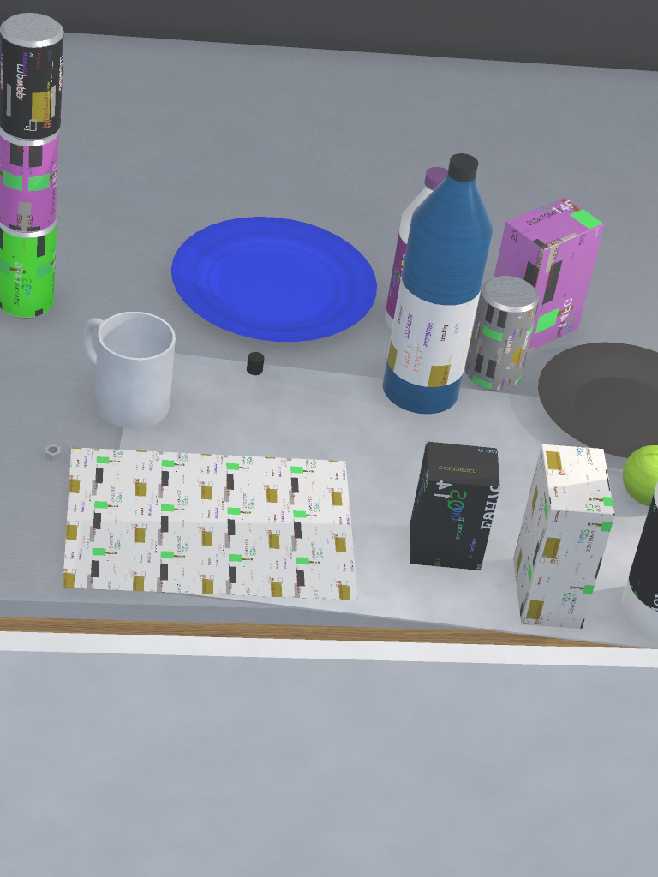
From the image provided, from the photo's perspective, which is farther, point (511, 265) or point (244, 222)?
point (244, 222)

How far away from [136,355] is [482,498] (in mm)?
448

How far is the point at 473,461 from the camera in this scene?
80.51 inches

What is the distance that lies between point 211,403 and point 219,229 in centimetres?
31.7

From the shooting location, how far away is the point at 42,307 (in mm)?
2322

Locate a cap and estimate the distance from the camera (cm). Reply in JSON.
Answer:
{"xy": [255, 363], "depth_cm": 228.3}

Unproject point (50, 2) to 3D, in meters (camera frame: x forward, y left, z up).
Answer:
(2.780, 0.383, 0.600)

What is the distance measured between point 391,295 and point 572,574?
1.662 ft

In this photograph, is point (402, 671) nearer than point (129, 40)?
Yes

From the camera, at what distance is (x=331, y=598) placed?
2.043 m

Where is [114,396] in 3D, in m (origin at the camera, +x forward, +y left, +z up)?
(2.177, 0.231, 0.046)

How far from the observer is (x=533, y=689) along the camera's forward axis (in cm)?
162.6

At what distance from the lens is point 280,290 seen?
2417 mm

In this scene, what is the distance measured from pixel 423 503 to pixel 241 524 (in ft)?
0.663

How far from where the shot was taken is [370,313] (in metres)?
2.411

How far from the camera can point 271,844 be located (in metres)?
1.737

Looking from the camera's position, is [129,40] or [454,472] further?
[129,40]

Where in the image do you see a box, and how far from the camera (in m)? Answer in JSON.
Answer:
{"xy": [563, 536], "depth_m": 1.965}

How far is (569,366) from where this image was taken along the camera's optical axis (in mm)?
2352
